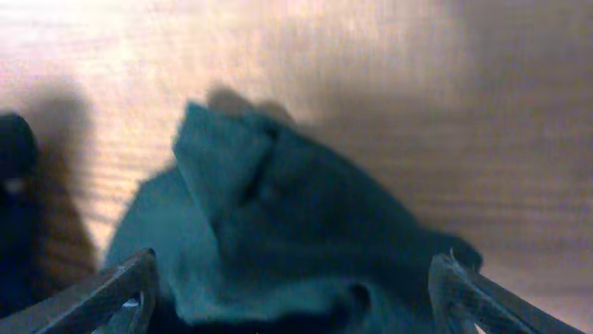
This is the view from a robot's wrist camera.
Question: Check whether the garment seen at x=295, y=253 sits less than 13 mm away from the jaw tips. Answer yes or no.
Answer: No.

